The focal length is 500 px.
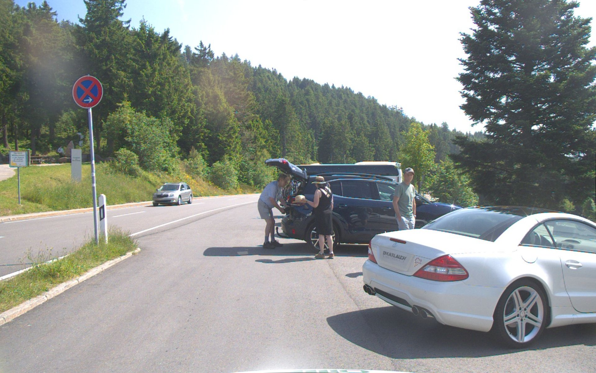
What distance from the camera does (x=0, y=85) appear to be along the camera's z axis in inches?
2229

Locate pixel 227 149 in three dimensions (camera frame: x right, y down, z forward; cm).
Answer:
(-1190, -506, 7901)

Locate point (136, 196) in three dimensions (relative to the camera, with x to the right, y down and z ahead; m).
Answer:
(-13.65, 1.02, 41.00)

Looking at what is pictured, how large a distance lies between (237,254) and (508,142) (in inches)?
470

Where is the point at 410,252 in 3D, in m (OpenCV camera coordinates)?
(1.11, 0.67, 5.14)

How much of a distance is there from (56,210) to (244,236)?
778 inches

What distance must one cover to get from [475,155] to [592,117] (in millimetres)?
4117

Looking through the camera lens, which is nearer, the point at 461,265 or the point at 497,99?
the point at 461,265

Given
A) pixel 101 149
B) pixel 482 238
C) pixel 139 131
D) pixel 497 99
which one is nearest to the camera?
pixel 482 238

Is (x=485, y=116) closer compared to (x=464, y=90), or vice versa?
(x=485, y=116)

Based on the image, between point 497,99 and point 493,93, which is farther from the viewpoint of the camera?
point 497,99

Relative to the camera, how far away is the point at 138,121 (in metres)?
51.5

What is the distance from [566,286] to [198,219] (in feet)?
53.1

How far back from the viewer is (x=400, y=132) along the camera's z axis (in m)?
26.3

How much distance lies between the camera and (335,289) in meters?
7.20

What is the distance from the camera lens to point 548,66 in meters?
19.3

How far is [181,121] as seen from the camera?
71044mm

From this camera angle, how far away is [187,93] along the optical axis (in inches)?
2798

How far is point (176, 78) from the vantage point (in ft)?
197

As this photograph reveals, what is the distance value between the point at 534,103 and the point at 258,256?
12.9 meters

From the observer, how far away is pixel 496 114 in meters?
19.3

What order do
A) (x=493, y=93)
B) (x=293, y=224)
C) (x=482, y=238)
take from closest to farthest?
1. (x=482, y=238)
2. (x=293, y=224)
3. (x=493, y=93)

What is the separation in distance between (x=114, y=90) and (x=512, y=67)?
46954mm
